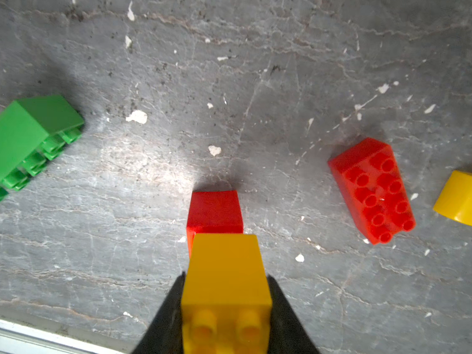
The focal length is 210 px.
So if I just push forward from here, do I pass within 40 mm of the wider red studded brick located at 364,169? no
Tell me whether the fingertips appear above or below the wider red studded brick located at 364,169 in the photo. below
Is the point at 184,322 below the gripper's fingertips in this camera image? yes
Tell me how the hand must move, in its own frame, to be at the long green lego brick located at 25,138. left 99 mm, up 53 mm, forward 34 mm
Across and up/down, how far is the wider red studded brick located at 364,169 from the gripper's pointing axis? right 85 mm, up 26 mm
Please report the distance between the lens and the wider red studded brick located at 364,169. 133 mm
